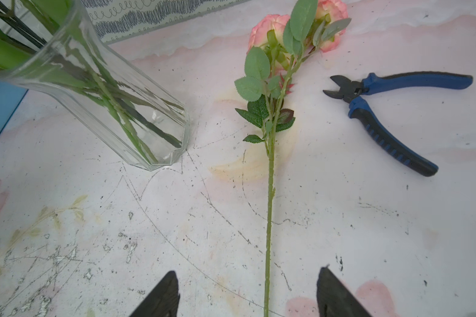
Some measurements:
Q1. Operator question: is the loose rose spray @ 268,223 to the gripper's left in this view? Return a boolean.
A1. false

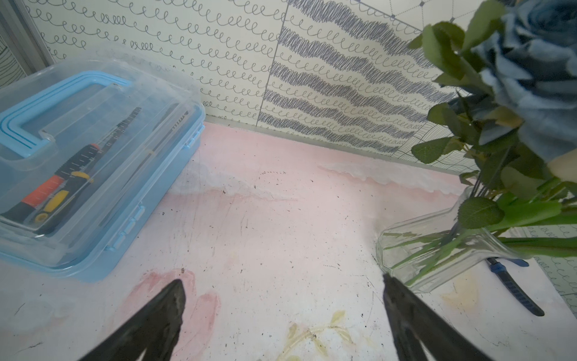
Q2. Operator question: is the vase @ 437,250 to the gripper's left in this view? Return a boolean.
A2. false

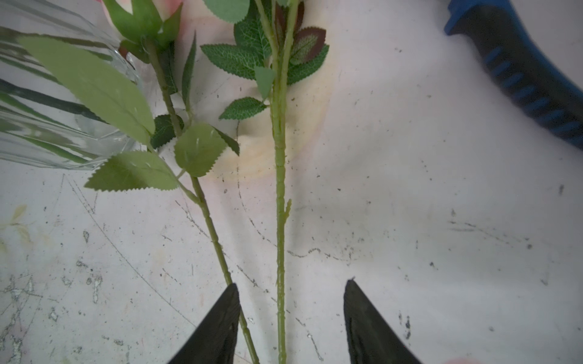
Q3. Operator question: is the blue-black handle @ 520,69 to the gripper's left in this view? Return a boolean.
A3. false

